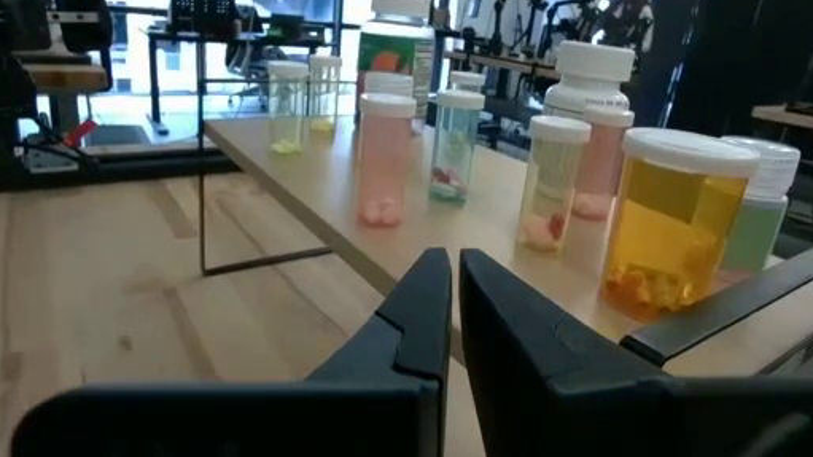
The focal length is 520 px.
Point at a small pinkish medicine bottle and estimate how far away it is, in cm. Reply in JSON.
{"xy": [388, 110], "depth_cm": 23.0}
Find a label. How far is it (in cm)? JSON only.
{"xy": [395, 54], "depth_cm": 41.4}
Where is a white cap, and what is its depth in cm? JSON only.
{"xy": [689, 152], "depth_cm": 16.8}
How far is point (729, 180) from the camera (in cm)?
16.8
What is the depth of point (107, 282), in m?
0.44
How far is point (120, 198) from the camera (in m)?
0.62
